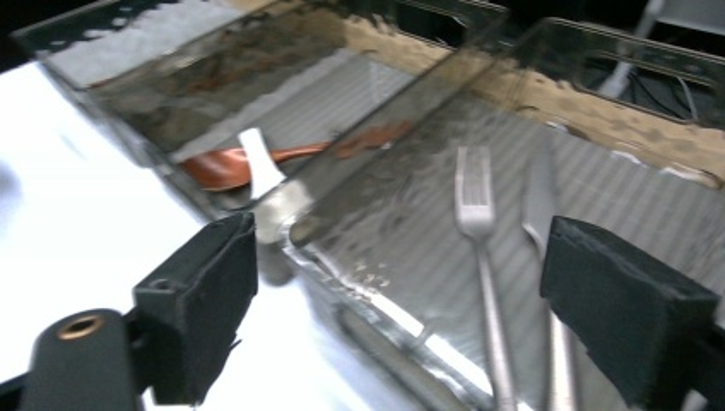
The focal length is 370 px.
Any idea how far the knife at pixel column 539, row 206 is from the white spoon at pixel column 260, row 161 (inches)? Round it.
About 8 in apart.
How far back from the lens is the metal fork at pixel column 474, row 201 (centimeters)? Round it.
Its depth is about 26 cm.
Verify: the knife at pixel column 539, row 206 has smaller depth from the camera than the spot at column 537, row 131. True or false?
True
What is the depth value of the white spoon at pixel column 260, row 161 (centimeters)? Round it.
28 cm, roughly.
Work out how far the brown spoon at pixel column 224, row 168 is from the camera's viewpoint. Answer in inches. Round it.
11 in.
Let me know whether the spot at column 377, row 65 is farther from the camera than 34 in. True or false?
False
